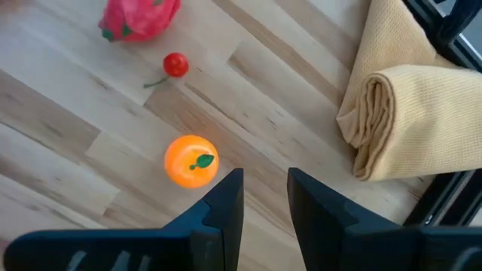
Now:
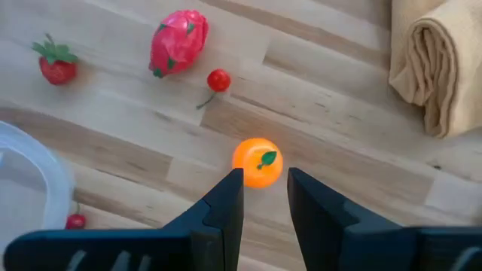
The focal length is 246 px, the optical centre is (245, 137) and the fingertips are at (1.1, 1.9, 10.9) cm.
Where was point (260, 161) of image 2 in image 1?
[194, 161]
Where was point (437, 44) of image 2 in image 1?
[383, 100]
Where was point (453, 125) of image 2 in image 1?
[375, 172]
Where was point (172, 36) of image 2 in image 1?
[135, 1]
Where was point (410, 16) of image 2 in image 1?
[370, 66]
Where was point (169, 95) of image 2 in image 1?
[116, 64]
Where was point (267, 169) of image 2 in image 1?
[199, 172]
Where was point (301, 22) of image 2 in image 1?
[276, 36]
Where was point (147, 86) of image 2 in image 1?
[93, 45]
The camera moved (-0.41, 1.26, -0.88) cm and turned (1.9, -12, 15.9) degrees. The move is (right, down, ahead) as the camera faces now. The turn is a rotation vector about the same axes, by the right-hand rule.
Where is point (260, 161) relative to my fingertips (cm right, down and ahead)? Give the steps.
In image 1: (194, 161)
Lens distortion: small, but the point shifts too little to triangulate reliably
Depth by eye ≈ 24.3 cm
Right of the camera = (x - centre x) * depth / focal length = (260 - 245) * 24.3 / 246 = 1.5 cm
Down from the camera = (y - centre y) * depth / focal length = (161 - 137) * 24.3 / 246 = 2.4 cm
From the fingertips = (right, down, depth) - fingertips = (1.5, 2.4, 24.3) - (1.1, 1.9, 10.9) = (0.4, 0.5, 13.4) cm
Between the fingers? no
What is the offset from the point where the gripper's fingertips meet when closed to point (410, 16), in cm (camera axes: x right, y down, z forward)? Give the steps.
In image 1: (370, 66)
Lens distortion: small
Corrected for the turn = (370, 66) rotated by (-1.9, 12, -15.9) degrees = (413, 23)
Shift in y = 23 - 16 = 7 px, too small to triangulate
Depth by eye ≈ 25.8 cm
Right of the camera ≈ 17.5 cm
Down from the camera ≈ -12.9 cm
From the fingertips = (right, down, depth) - fingertips = (17.5, -12.9, 25.8) - (1.1, 1.9, 10.9) = (16.4, -14.8, 14.9) cm
Between the fingers? no
